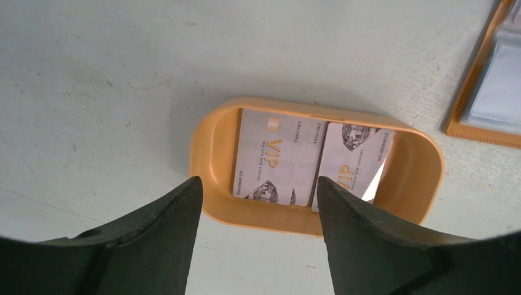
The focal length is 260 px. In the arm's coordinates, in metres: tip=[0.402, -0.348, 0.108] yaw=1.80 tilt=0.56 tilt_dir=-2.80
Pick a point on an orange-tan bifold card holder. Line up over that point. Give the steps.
Orange-tan bifold card holder: pixel (460, 130)
Where the gripper would land: (266, 139)
Gap right in the picture ≈ 0.161 m
Gap up in the picture ≈ 0.009 m
Picture right, in the arm's axes = (cos(yaw), sin(yaw)) = (cos(1.80), sin(1.80)) = (-0.227, 0.974)
Picture up, in the arm's axes = (-sin(yaw), cos(yaw)) = (-0.974, -0.227)
Move = gap right × picture right + gap up × picture up = 0.161 × (-0.227, 0.974) + 0.009 × (-0.974, -0.227) = (-0.045, 0.155) m
Goal = tip + move = (0.402, -0.348) + (-0.045, 0.155) = (0.357, -0.193) m
Length of the move = √((-0.045)² + 0.155²) = 0.161 m
Already lined up (within 0.02 m)? 0.161 ≥ 0.02, so no
